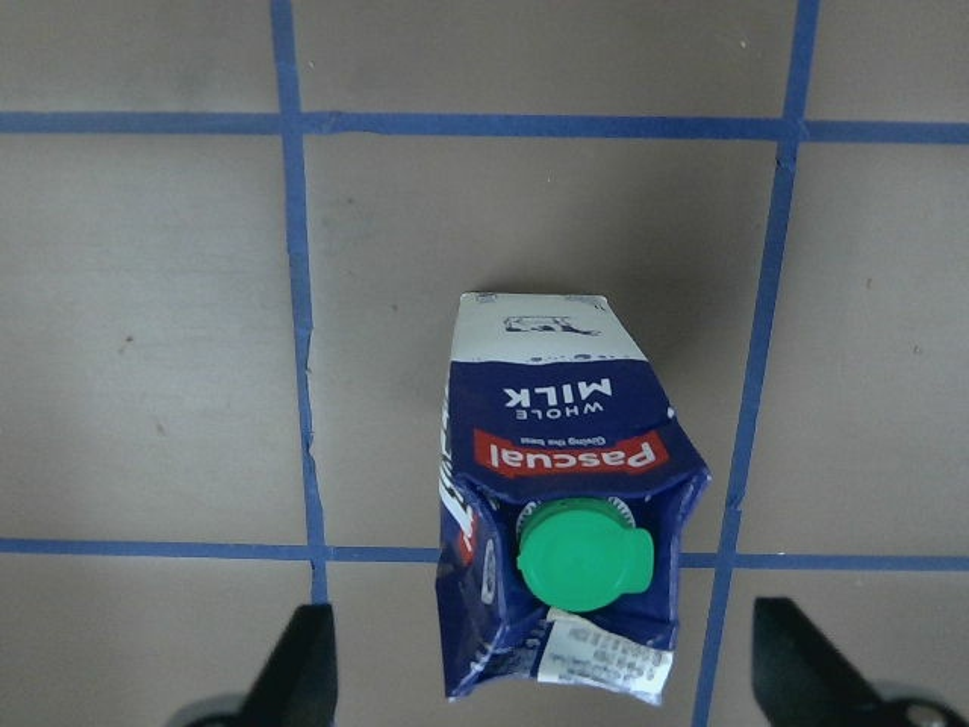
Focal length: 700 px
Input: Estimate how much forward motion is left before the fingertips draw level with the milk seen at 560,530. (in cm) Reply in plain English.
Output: The gripper's remaining advance to be level with the milk seen at 560,530 is 2.6 cm.
